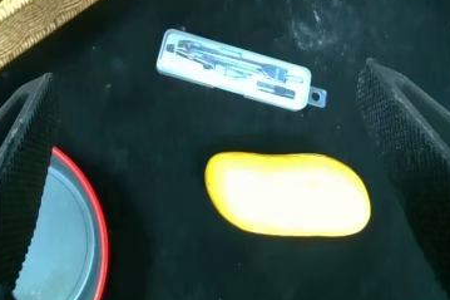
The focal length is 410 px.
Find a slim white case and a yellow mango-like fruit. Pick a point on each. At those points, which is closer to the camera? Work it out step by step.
Slim white case: pixel (201, 60), depth: about 32.4 cm
Yellow mango-like fruit: pixel (281, 195), depth: about 27.1 cm
Comparison: 27.1 < 32.4
Closer to the camera: yellow mango-like fruit
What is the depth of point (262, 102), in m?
0.334
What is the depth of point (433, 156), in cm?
8.8
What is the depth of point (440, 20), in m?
0.384
